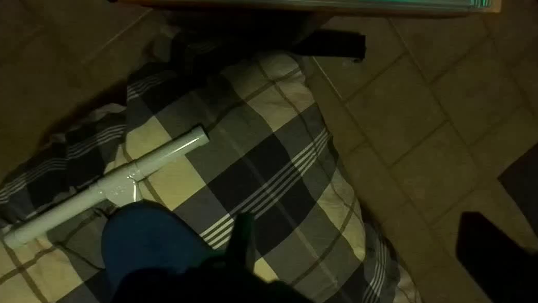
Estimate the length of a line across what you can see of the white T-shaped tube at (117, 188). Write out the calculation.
Actual size ≈ 35.1 cm
Edge pixels: (7, 245), (208, 141)
Size in the image = √((208 - 7)² + (245 - 141)²) = 226 px
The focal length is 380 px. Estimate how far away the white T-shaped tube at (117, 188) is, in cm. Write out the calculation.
Distance = focal length · actual size / size in the image = 380 · 35.1 / 226 = 59.0 cm
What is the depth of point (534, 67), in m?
1.429
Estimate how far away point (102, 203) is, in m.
0.612
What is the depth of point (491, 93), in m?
1.423
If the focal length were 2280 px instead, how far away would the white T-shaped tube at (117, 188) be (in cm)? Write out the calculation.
Distance = focal length · actual size / size in the image = 2280 · 35.1 / 226 = 354.1 cm
